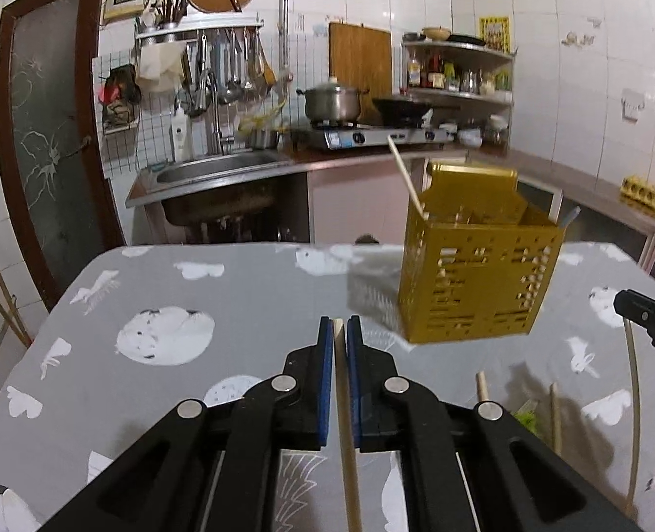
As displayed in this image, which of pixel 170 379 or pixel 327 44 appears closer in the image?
pixel 170 379

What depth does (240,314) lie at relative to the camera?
0.33 meters

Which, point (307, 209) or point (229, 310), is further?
point (307, 209)

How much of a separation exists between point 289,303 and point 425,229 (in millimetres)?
179

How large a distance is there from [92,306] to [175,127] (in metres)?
1.11

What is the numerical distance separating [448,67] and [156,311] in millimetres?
2012

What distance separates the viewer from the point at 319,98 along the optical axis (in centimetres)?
112.0

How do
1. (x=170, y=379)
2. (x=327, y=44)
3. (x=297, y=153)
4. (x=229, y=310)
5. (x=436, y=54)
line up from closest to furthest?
(x=170, y=379) < (x=229, y=310) < (x=297, y=153) < (x=327, y=44) < (x=436, y=54)

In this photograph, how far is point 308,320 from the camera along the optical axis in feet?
1.05

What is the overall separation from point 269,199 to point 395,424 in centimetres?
107.2

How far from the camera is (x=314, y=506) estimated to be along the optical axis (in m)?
0.15

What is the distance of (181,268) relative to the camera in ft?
1.31

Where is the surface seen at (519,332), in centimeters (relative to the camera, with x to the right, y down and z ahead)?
(21.4, 7.7, 28.4)

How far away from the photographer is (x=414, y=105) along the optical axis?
4.113 ft

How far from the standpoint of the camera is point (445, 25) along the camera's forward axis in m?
1.56

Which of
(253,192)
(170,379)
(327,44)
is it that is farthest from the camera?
(327,44)

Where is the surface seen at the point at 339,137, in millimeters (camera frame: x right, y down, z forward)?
(44, -487, 1070)

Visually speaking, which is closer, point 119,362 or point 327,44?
point 119,362

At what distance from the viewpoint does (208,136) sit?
125.5cm

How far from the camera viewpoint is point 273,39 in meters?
1.17

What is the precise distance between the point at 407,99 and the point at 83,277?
1.43m

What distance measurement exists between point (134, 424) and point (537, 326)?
428 millimetres

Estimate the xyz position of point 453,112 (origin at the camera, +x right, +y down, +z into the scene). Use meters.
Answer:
(0.892, -1.081, 1.806)
